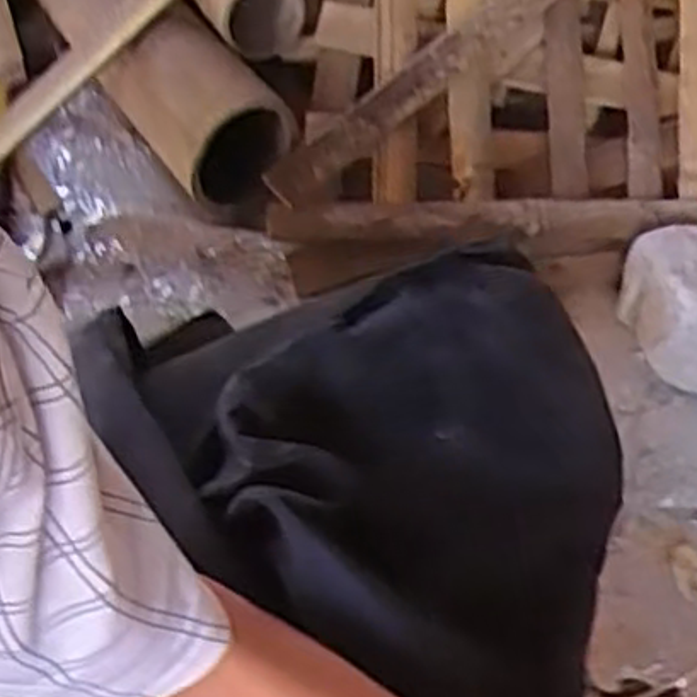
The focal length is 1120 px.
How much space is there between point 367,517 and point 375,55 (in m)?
0.528

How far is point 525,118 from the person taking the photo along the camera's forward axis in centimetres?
94.0

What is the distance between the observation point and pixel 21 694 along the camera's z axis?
40.3cm

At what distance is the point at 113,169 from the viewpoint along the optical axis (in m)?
0.946

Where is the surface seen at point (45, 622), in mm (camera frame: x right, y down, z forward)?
(-99, 90, 364)

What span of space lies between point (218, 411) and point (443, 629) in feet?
0.509

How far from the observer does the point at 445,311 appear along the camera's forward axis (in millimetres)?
622

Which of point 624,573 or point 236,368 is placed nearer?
point 236,368

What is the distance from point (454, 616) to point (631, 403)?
13.30 inches

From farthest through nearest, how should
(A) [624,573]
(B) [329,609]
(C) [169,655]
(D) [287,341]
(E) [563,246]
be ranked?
(E) [563,246] > (A) [624,573] > (D) [287,341] > (B) [329,609] > (C) [169,655]

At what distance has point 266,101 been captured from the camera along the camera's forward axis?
85.7 cm

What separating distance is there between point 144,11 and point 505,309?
46.5 centimetres

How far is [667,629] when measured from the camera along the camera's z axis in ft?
2.338

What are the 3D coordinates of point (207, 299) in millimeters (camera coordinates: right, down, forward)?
(-108, -38, 859)

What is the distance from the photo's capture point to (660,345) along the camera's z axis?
0.818m

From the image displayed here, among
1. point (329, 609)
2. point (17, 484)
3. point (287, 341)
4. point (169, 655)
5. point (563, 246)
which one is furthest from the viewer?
point (563, 246)

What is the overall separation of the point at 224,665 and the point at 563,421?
263 mm

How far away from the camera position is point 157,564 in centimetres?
41.1

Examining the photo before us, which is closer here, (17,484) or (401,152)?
(17,484)

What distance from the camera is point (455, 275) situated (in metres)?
0.634

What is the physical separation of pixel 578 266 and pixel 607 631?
0.322 meters

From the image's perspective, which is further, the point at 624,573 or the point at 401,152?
the point at 401,152

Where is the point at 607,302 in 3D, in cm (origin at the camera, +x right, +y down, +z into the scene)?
(20.9, -3.7, 90.3)
